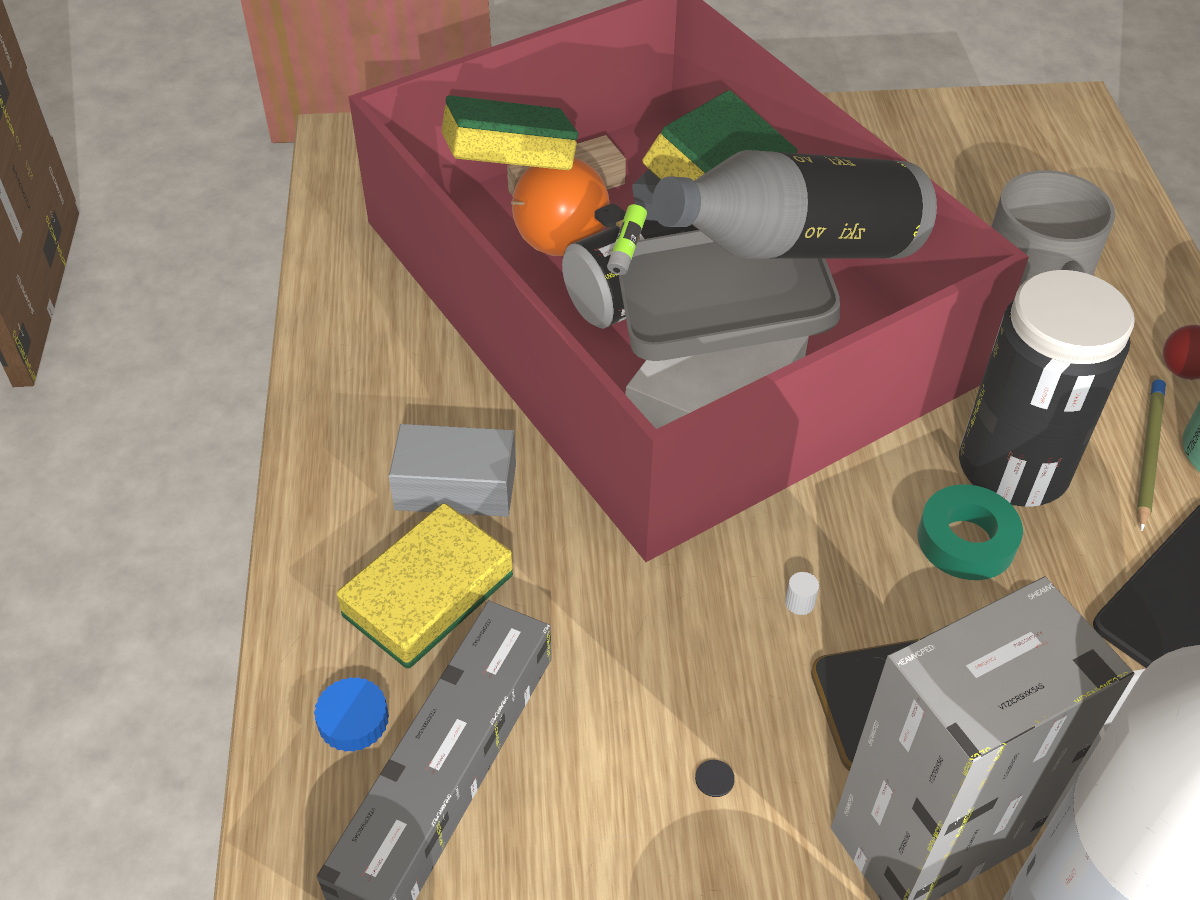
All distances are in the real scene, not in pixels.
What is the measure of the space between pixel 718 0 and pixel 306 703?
2169 millimetres

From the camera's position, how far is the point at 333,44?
2.19m

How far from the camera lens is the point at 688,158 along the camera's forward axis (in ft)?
2.99

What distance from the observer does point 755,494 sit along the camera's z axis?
0.88 m

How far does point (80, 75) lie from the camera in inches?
96.82

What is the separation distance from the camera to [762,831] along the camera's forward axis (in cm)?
74.1

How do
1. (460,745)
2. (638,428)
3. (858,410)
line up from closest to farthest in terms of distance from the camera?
(460,745) < (638,428) < (858,410)

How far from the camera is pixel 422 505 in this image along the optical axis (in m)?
0.88

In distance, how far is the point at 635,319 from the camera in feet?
2.94

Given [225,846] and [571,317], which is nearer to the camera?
[225,846]

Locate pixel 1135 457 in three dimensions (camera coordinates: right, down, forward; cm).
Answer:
(37.1, 0.5, 92.2)

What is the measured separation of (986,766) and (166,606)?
1.33 m

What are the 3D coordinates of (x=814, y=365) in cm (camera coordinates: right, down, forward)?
(13.1, -5.2, 81.4)

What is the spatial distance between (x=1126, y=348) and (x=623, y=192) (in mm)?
448

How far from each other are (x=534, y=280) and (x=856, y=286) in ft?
0.82

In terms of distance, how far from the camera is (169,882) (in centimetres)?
146.8

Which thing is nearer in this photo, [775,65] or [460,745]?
[460,745]
